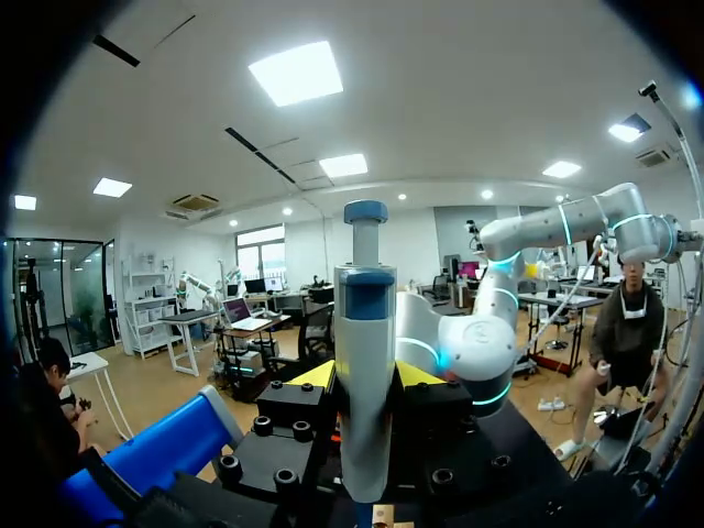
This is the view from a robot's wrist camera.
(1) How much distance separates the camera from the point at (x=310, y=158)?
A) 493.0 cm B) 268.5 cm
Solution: B)
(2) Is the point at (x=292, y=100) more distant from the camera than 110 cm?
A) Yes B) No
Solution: A)
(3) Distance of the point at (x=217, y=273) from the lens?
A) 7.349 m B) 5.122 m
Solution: B)
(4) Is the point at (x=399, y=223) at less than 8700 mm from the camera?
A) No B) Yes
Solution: B)
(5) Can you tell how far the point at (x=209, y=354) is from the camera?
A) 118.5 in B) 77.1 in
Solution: A)
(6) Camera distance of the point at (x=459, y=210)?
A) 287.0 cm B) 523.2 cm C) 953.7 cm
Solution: B)
